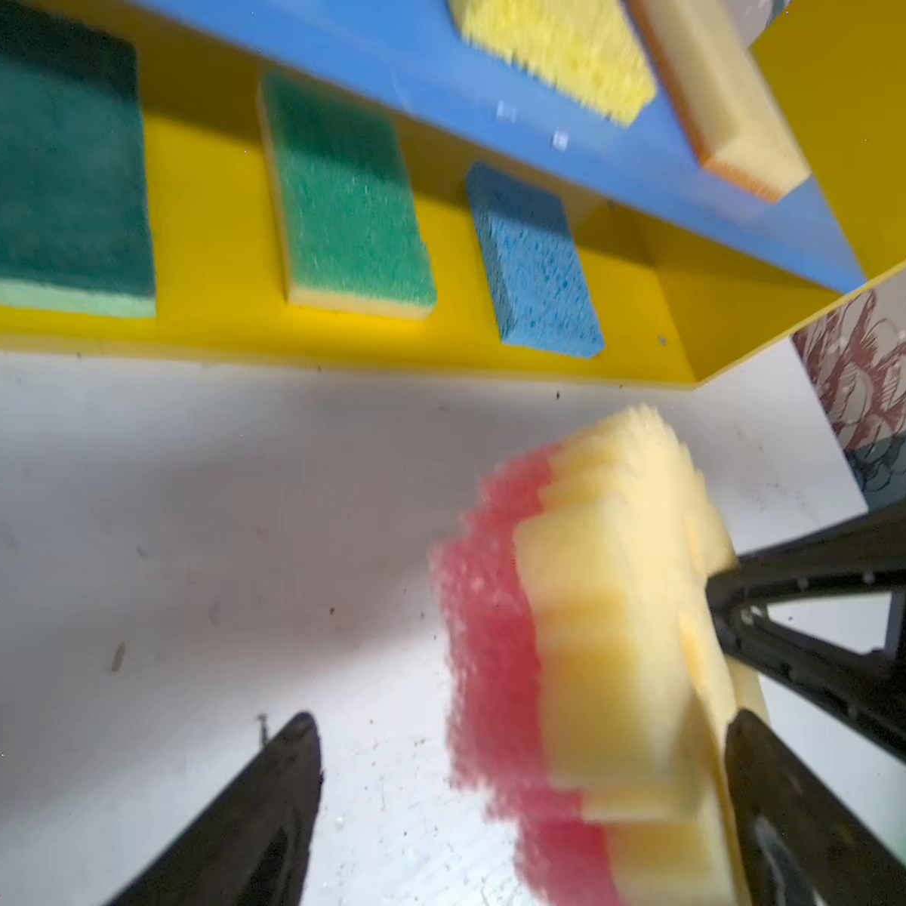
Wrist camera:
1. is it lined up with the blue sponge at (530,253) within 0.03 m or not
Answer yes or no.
no
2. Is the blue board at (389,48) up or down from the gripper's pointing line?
up
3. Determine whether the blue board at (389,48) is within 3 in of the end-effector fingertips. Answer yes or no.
no
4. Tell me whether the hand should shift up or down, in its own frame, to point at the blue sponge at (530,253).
up
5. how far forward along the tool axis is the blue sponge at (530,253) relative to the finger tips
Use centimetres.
~28.1 cm
